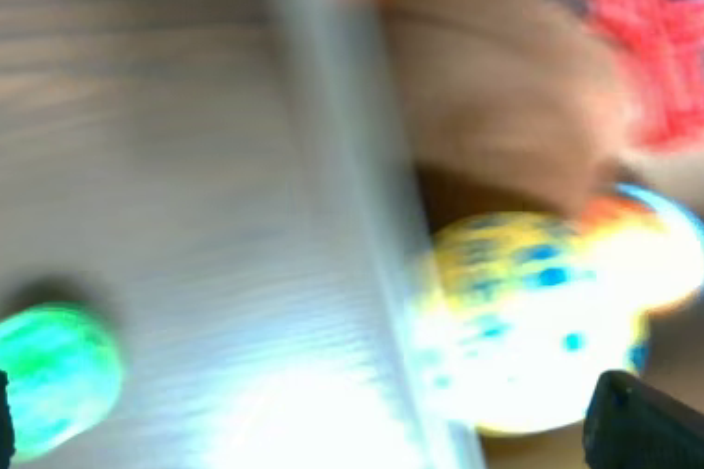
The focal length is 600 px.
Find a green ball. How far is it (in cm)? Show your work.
Location: (52, 345)
Edge pixels: (5, 320), (85, 429)
Span in the image = √((85 − 5)² + (429 − 320)²) = 135 px
Actual span ≈ 5.1 cm
Distance from the camera = focal length × actual span ÷ span in the image = 600 × 5.1 ÷ 135 = 22.7 cm
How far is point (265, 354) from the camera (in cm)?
25.7
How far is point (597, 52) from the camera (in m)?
0.183
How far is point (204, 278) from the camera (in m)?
0.256
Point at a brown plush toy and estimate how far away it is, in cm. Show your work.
Location: (504, 71)
Edge pixels: (401, 105), (612, 50)
Span in the image = √((612 − 401)² + (105 − 50)²) = 218 px
Actual span ≈ 6.7 cm
Distance from the camera = focal length × actual span ÷ span in the image = 600 × 6.7 ÷ 218 = 18.4 cm
